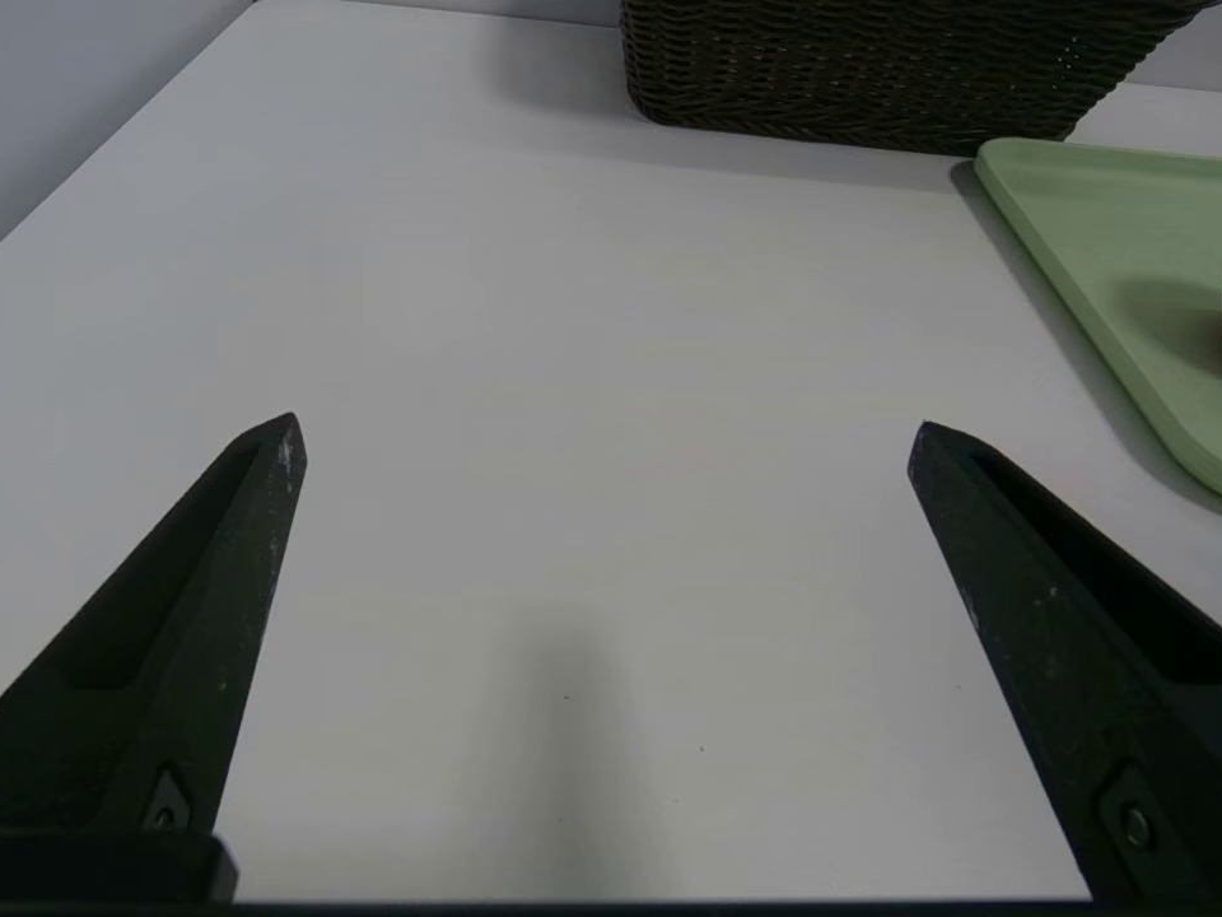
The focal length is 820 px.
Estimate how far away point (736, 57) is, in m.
0.405
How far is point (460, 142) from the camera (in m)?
0.405
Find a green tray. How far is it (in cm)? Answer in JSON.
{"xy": [1134, 220], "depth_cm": 38.7}
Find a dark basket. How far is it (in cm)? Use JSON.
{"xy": [908, 74], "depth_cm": 40.5}
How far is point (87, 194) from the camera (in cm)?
34.7
